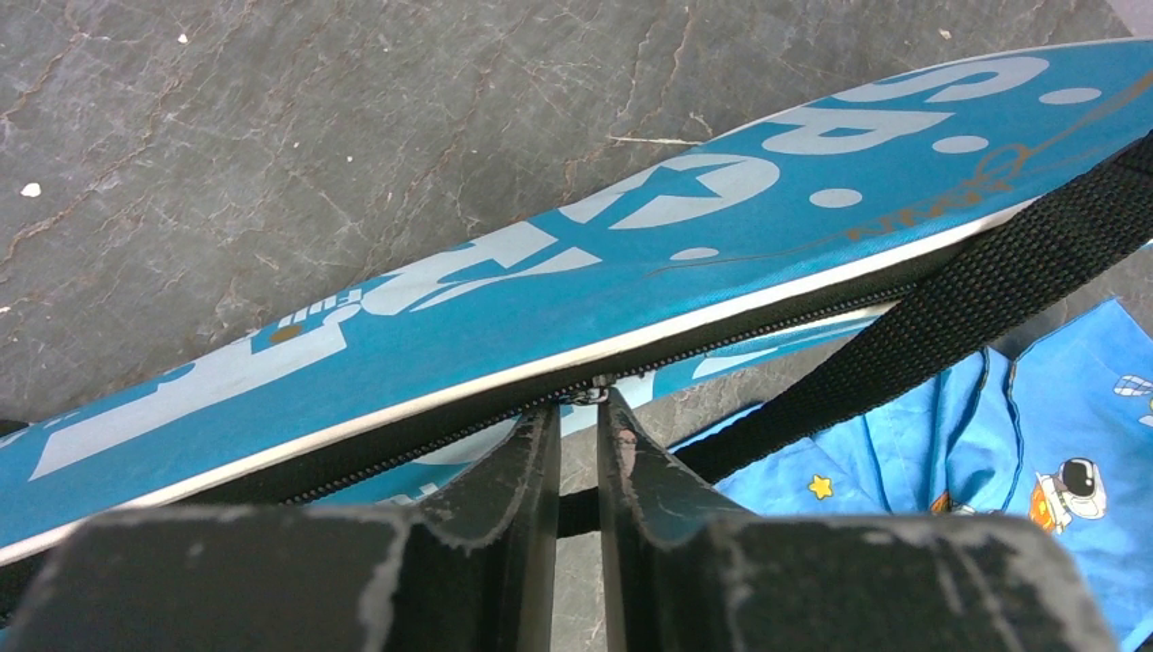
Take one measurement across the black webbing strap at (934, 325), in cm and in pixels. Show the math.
Actual span: about 1.7 cm
Edge pixels: (914, 292), (956, 360)
Apparent span = sqrt((956 - 914)^2 + (360 - 292)^2) = 80 px
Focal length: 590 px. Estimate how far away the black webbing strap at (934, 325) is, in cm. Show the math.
Depth = focal length * actual span / apparent span = 590 * 1.7 / 80 = 12.5 cm
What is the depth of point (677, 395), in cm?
32.2
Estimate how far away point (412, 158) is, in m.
0.305
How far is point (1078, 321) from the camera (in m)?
0.353
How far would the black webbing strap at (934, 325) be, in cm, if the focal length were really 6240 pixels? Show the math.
Depth = focal length * actual span / apparent span = 6240 * 1.7 / 80 = 132.6 cm
